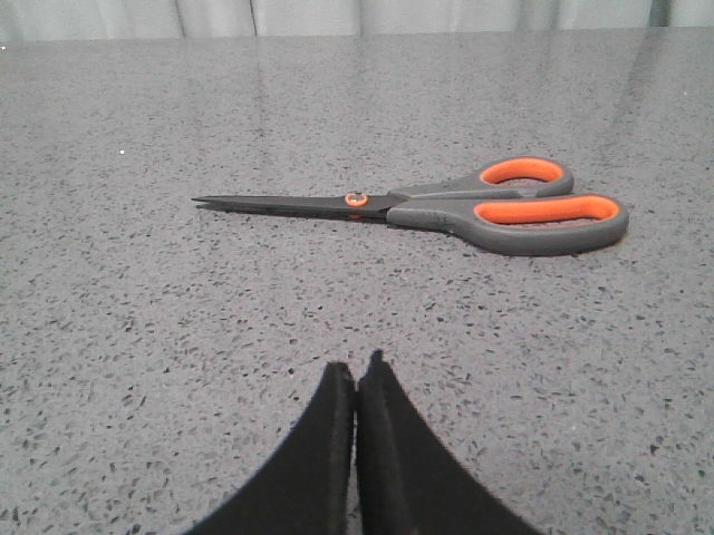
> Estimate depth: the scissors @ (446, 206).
0.251 meters
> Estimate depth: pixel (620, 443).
0.157 meters
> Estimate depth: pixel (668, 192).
0.276 meters
